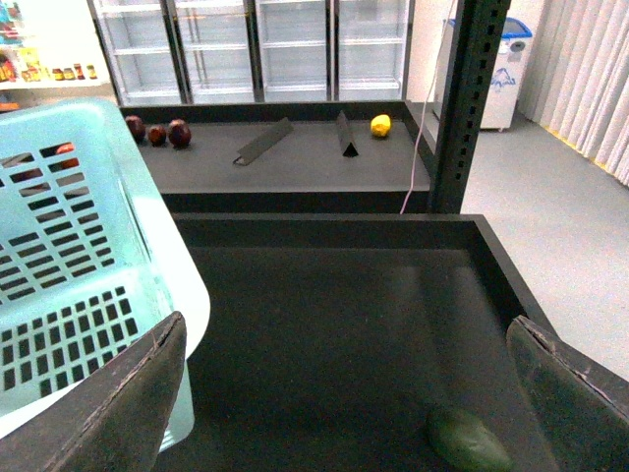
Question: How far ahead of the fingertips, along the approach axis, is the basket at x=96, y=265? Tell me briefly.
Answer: Estimated 27.1 cm.

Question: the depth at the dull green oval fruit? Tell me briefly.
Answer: That's 42.3 cm.

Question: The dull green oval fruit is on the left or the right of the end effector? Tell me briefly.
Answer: That's right.

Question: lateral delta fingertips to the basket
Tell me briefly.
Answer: Maybe 24.2 cm left.

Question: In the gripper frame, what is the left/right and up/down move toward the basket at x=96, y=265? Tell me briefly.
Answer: Shift 24.2 cm left and 16.2 cm down.

